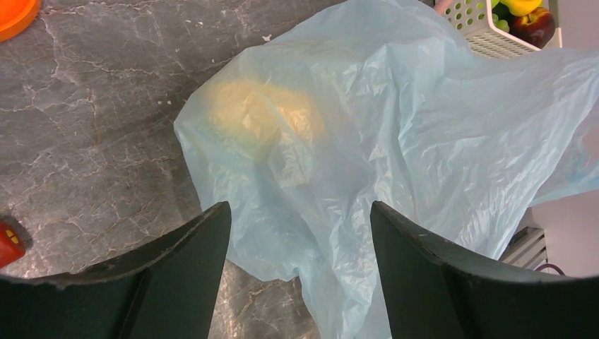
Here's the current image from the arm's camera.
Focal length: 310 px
From the viewpoint of this photo, the spot at x=366, y=155 is 213mm away.
Of the spot at x=208, y=290 and the spot at x=311, y=143, the camera is closer to the spot at x=208, y=290.
Of the spot at x=211, y=157 and the spot at x=441, y=316, the camera is farther from the spot at x=211, y=157.
Of the spot at x=139, y=155 and the spot at x=36, y=189, the one nearer the lens is the spot at x=36, y=189.
From the spot at x=311, y=143 to the spot at x=139, y=155 it is 132mm.
The spot at x=211, y=157 lies at a distance from the spot at x=36, y=189 of about 113mm.
